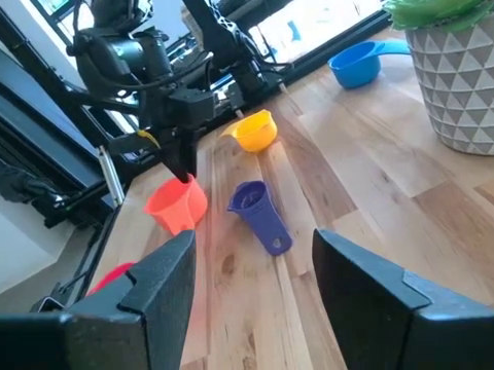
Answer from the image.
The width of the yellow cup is 7 cm.
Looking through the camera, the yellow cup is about 58 cm away.
